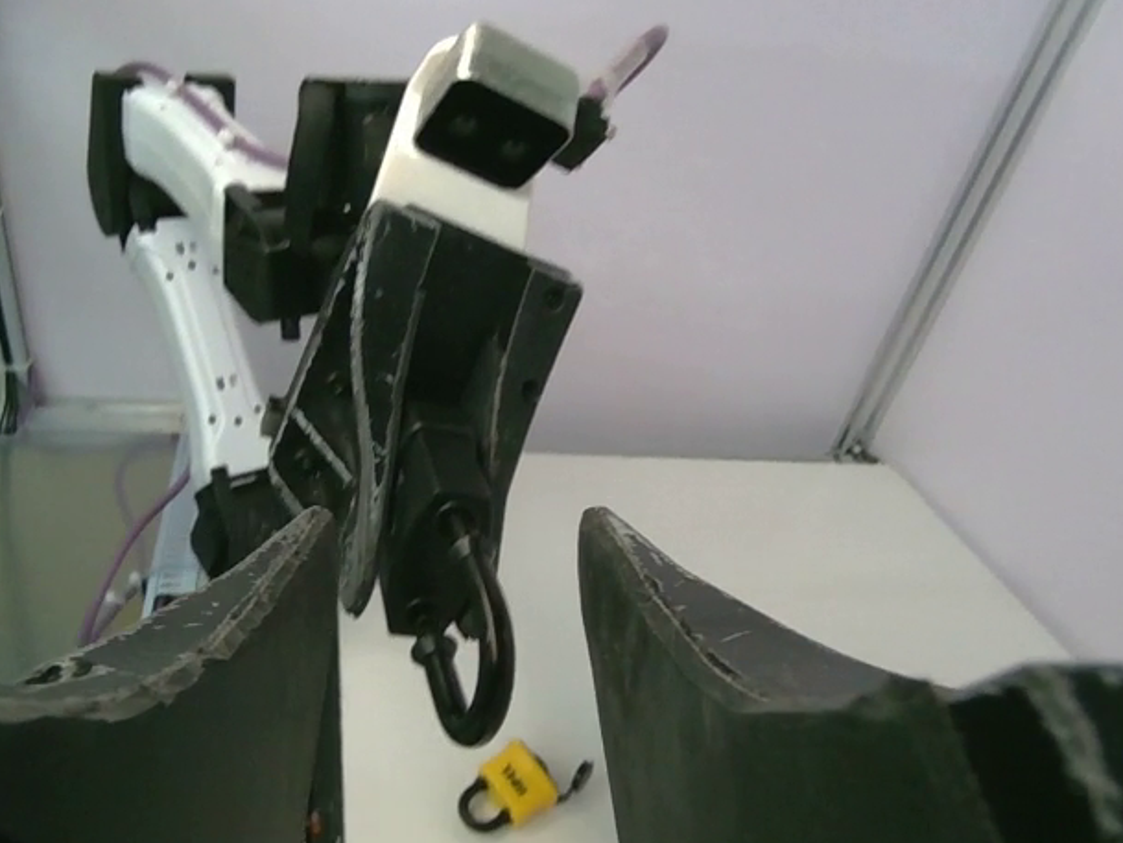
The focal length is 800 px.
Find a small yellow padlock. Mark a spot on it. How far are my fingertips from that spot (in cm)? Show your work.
Where the fingertips would meet: at (456, 521), depth: about 14.9 cm
Small yellow padlock: at (515, 783), depth: about 53.4 cm
Ahead = object depth - fingertip depth = 53.4 - 14.9 = 38.5 cm
Right of the fingertips: about 3.8 cm
Down from the fingertips: about 22.4 cm
Distance = sqrt(ahead^2 + right^2 + down^2) = sqrt(38.5^2 + 3.8^2 + 22.4^2) = 44.7 cm
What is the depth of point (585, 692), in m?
0.110
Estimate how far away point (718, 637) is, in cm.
8.5
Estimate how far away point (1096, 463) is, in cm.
74.4
